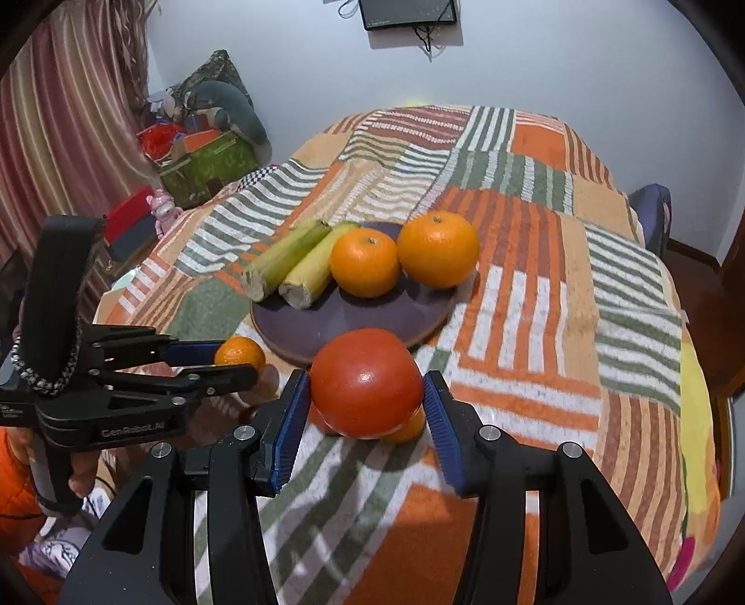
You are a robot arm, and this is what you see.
Hooking the striped patchwork cloth at [567, 339] and towing it rightward across the picture would take it which way, away from the centre or toward the centre? away from the centre
In a 1x2 grid whose cells are indexed by decreasing x, which cell contains the striped patchwork cloth at [567, 339], column 1 or column 0? column 0
